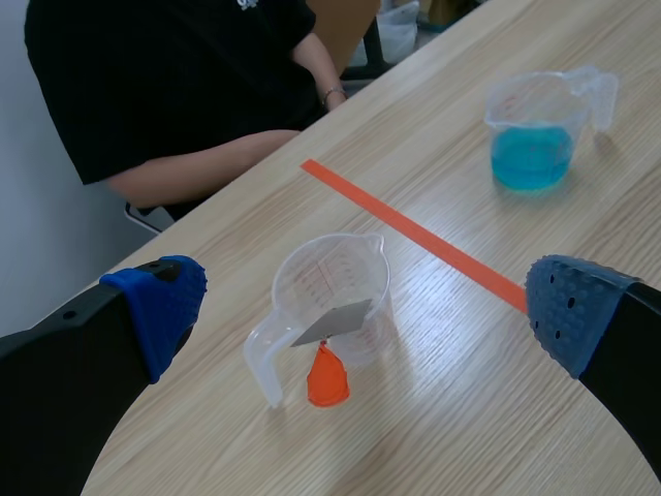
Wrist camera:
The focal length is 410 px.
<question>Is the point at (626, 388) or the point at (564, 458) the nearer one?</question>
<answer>the point at (626, 388)</answer>
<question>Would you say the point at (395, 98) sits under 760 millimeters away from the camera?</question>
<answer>yes</answer>
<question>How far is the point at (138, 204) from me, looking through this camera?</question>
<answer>743 millimeters</answer>
